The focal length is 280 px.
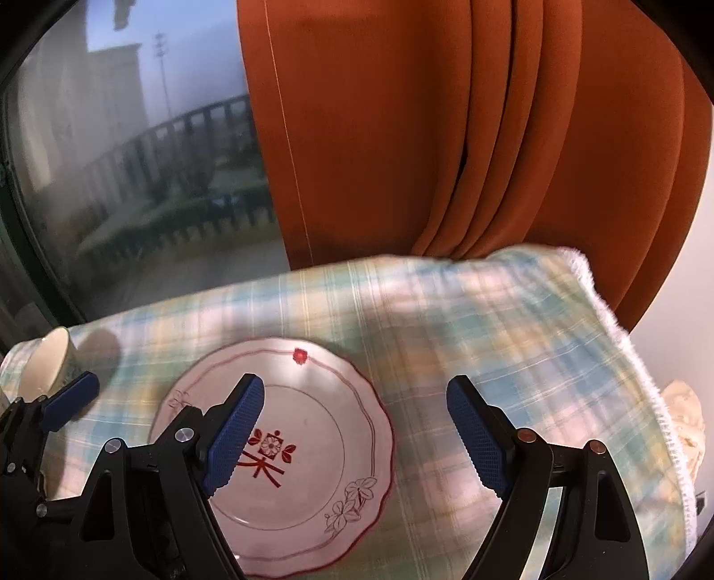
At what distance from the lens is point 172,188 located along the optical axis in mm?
385

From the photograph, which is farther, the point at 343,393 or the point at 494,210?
the point at 494,210

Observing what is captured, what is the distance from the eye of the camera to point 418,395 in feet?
0.664

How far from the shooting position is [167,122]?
0.291 m

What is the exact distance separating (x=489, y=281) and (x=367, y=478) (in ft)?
0.806

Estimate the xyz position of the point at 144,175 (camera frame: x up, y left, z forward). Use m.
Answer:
(0.239, 0.384, 0.350)

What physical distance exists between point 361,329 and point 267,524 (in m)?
0.182

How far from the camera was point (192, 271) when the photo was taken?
0.515 metres

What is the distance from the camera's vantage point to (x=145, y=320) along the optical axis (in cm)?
27.0

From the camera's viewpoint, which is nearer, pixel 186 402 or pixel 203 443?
pixel 203 443

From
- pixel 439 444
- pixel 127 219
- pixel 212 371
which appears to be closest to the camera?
pixel 439 444

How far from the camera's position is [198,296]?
0.283 m

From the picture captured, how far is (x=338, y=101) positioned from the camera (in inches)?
7.50

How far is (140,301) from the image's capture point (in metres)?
0.494

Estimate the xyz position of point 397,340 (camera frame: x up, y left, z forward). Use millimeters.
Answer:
(-30, -38, 240)

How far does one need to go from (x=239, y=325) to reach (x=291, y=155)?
0.178 meters

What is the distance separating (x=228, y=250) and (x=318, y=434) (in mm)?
436
